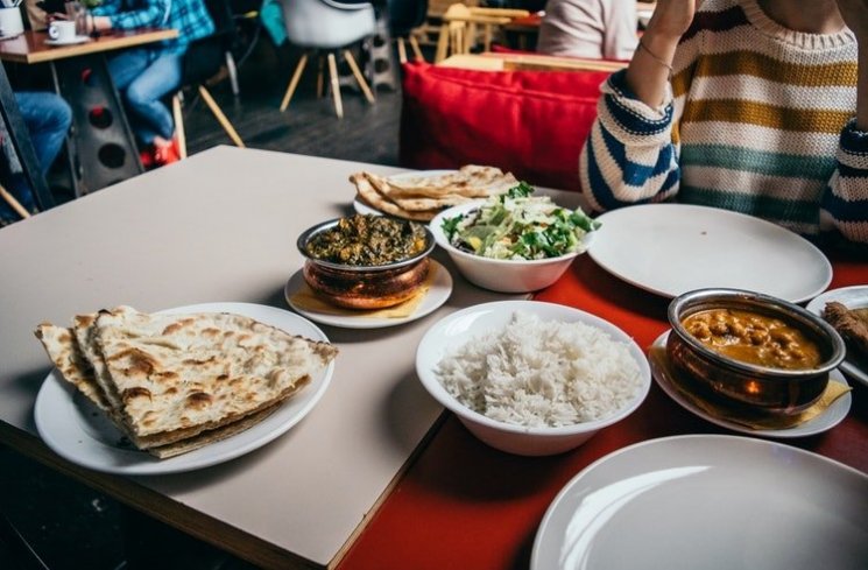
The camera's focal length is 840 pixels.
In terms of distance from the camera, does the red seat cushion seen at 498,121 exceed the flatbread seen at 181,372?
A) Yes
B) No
A)
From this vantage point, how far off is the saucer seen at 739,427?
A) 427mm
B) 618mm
B)
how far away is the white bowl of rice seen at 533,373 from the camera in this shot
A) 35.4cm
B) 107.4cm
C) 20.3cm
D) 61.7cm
D)
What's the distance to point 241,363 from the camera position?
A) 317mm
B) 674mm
B)
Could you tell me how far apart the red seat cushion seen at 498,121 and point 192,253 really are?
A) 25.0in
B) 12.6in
A)
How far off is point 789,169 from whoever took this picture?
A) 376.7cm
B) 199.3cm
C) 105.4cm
C)
